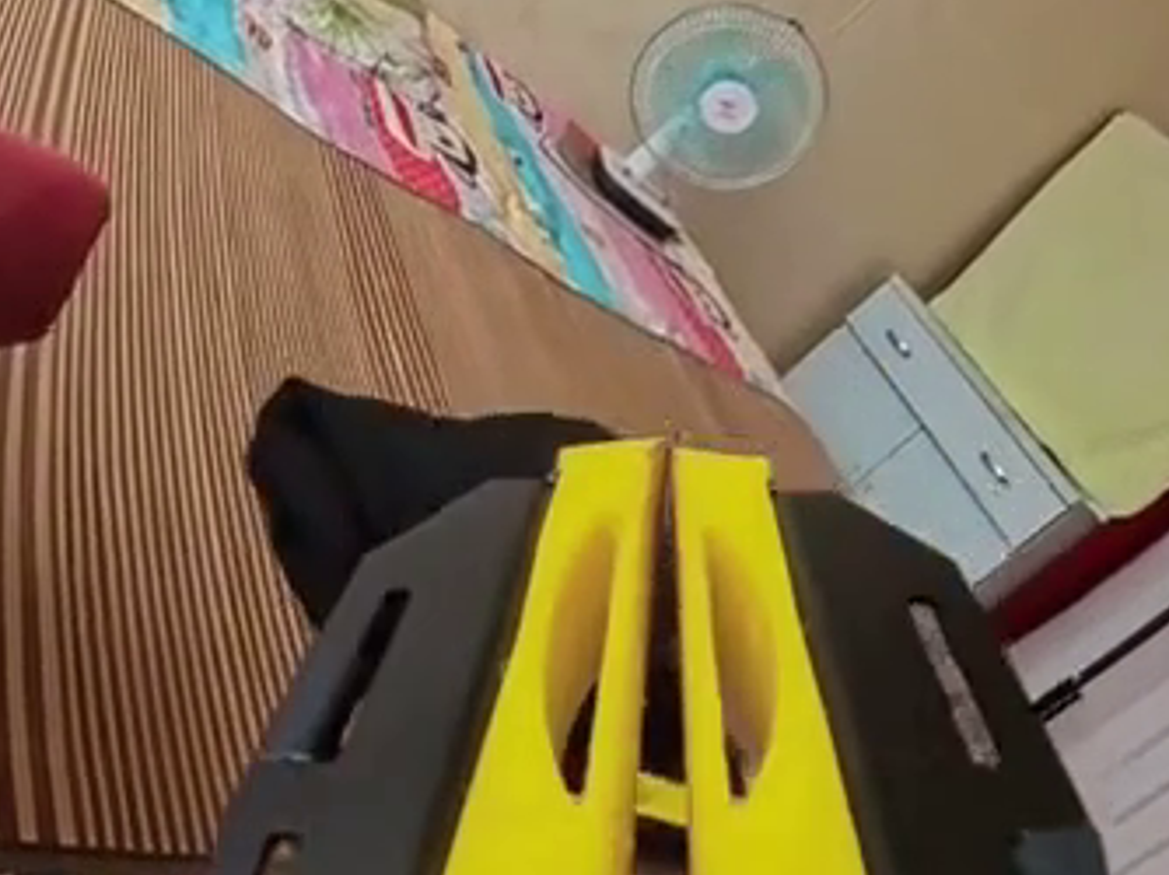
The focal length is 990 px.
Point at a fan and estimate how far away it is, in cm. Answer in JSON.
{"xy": [719, 96], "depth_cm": 207.5}
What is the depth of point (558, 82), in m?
2.245
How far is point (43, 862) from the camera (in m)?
0.353
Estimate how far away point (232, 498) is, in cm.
61.7
